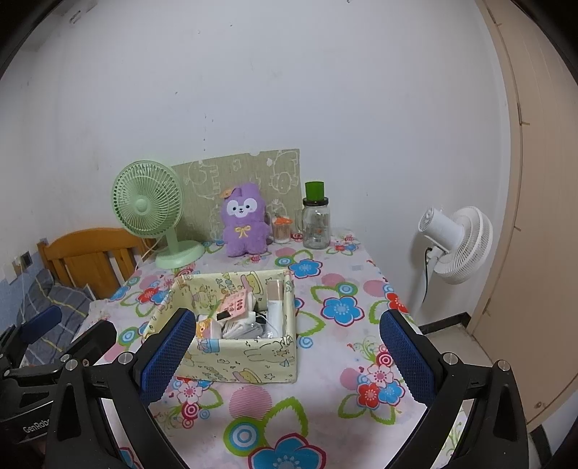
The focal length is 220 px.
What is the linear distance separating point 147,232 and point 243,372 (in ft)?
1.498

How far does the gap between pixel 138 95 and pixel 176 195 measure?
0.470 meters

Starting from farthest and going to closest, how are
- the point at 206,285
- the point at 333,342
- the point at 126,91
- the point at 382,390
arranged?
the point at 126,91 > the point at 206,285 > the point at 333,342 > the point at 382,390

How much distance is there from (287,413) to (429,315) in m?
1.128

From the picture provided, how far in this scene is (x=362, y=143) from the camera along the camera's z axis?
636mm

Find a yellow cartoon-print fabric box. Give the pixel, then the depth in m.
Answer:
(245, 355), 0.230 m

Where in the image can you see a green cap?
[314,191]

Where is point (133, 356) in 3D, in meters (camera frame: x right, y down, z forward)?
(-0.059, 0.042, 0.063)

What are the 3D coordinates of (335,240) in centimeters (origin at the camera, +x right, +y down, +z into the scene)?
(14.7, -2.2, 67.0)

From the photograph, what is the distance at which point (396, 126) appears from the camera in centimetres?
60.8

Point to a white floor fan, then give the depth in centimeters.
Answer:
(457,243), 57.4 centimeters

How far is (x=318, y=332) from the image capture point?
34.7 cm

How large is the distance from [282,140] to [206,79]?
336 mm

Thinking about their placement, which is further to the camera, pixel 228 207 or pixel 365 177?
pixel 365 177

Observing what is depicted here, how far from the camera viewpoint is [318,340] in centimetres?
33.3

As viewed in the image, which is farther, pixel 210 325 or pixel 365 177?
pixel 365 177

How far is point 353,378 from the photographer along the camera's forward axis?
25.8 centimetres

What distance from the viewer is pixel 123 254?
2.372 feet

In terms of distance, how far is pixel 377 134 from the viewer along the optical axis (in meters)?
0.623

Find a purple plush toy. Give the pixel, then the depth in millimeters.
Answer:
(245, 222), 610 millimeters

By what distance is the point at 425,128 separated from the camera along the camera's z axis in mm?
605

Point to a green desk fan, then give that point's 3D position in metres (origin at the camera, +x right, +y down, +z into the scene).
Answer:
(151, 213), at (-0.339, -0.085, 0.479)
